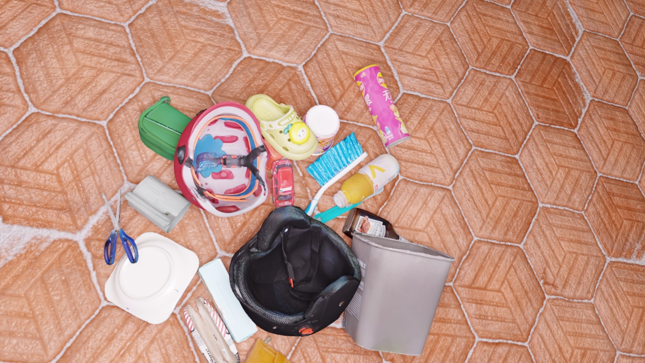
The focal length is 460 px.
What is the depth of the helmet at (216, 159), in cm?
99.2
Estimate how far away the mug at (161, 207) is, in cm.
96.3
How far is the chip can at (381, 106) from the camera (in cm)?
120.5
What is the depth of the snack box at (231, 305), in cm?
97.4
